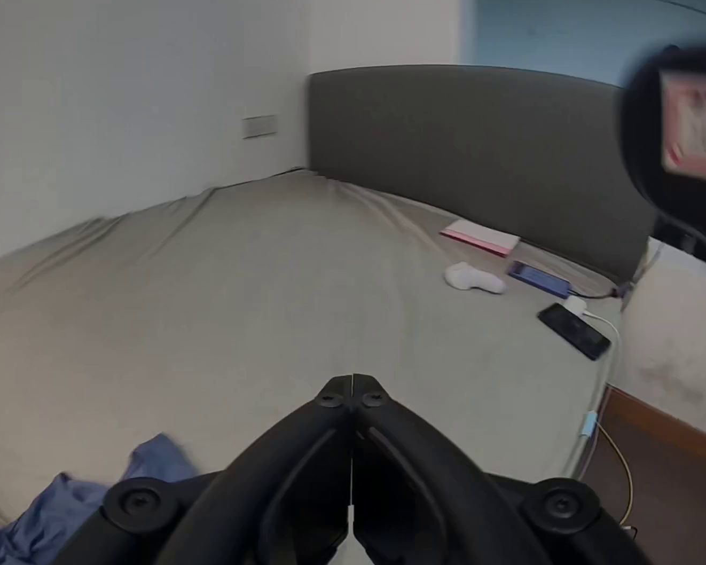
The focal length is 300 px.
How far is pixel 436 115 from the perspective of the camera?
2.844ft

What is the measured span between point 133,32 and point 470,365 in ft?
4.931

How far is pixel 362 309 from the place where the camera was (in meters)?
0.597

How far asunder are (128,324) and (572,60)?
542.0cm

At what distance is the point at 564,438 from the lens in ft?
1.122

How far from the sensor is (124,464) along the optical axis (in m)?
0.291

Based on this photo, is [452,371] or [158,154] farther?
[158,154]

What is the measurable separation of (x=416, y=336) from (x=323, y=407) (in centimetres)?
46.6

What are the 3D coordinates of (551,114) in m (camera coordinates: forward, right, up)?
(0.610, 0.537, 0.427)

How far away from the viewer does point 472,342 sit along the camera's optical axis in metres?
0.522

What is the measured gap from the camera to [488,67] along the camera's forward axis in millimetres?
680

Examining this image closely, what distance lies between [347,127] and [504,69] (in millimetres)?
706

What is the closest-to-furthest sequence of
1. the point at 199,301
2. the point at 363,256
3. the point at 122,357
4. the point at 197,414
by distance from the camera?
the point at 197,414 → the point at 122,357 → the point at 199,301 → the point at 363,256

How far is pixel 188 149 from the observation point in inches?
42.95

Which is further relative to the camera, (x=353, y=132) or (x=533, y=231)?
(x=353, y=132)

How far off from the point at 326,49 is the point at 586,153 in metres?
1.205

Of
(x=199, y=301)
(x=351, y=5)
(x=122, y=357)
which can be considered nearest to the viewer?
(x=122, y=357)

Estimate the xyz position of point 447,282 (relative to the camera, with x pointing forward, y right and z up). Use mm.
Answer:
(674, 216, -3)

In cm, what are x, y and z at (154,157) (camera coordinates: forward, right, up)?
(100.5, -82.3, 49.4)

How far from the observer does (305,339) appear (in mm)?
527

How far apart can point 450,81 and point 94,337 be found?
1.162 m

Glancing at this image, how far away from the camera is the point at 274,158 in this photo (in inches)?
55.24

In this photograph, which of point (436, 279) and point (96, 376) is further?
point (436, 279)
